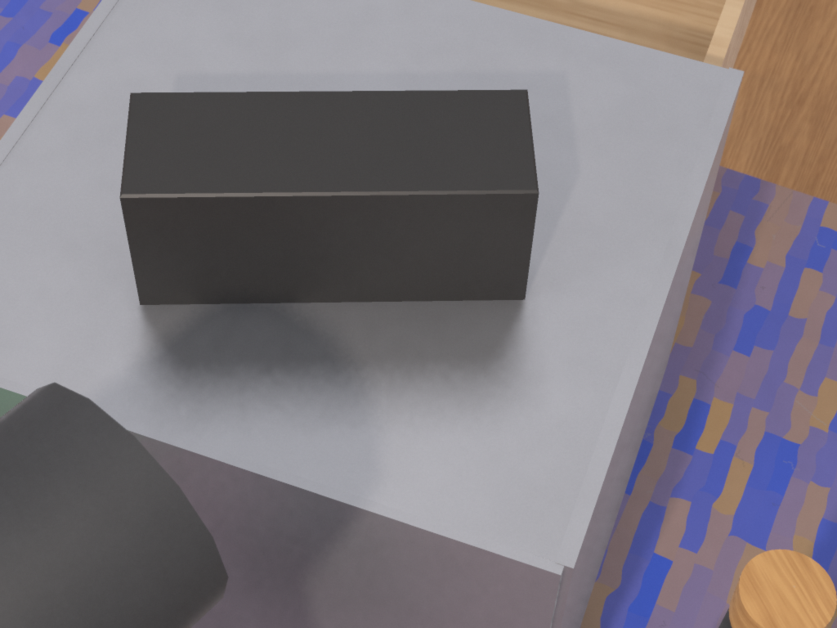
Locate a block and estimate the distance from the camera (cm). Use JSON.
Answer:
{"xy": [329, 196], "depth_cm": 52.8}

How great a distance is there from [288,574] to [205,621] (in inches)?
3.07

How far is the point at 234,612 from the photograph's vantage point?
2.056 ft

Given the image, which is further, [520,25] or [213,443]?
[520,25]

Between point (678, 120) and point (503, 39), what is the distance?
83mm

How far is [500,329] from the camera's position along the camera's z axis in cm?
57.0

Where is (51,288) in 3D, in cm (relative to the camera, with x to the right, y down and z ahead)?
(-13.4, -0.9, 57.6)

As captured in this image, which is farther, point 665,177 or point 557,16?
point 557,16

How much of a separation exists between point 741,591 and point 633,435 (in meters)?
0.178

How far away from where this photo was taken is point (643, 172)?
618 millimetres

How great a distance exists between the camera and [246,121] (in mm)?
546

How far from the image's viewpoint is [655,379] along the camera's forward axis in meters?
0.724

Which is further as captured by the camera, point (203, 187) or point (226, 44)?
point (226, 44)

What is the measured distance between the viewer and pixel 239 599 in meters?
0.615

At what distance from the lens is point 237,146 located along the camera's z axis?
53.9cm

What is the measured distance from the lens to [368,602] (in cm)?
57.6

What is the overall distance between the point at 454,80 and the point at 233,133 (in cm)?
13.4

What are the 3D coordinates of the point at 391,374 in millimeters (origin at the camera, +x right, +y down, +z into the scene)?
(-10, 21, 557)
